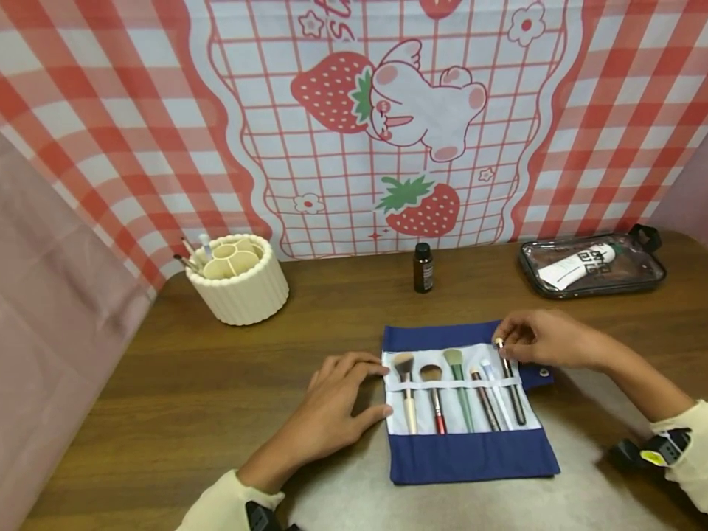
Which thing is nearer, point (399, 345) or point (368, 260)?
point (399, 345)

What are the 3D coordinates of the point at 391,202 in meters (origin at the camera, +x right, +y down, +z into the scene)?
(0.064, -0.117, 0.585)

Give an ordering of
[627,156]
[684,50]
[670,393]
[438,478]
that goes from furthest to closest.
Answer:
[627,156] > [684,50] > [438,478] > [670,393]

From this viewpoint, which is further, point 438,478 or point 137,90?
point 137,90

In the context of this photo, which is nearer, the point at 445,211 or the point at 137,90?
the point at 137,90

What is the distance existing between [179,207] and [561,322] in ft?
1.92

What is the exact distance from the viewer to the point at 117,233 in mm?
578

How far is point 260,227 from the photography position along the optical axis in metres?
0.64

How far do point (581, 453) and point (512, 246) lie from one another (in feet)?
1.36

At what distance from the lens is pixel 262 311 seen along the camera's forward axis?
0.57 meters

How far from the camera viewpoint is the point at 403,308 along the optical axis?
584 millimetres

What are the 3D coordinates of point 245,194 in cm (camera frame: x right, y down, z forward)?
(-16.8, -12.4, 58.1)

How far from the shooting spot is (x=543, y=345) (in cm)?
39.1

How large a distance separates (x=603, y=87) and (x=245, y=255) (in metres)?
0.58

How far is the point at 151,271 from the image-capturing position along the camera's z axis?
65.0cm

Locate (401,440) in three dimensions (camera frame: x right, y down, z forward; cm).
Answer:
(5.7, 22.8, 41.5)

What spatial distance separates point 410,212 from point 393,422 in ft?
1.18

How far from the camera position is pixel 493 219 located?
64.1 centimetres

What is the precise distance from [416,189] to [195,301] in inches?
16.97

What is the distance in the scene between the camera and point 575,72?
17.66 inches

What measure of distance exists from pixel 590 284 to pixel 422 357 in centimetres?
30.7

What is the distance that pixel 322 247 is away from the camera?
680 millimetres

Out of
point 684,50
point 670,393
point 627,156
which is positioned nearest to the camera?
point 670,393
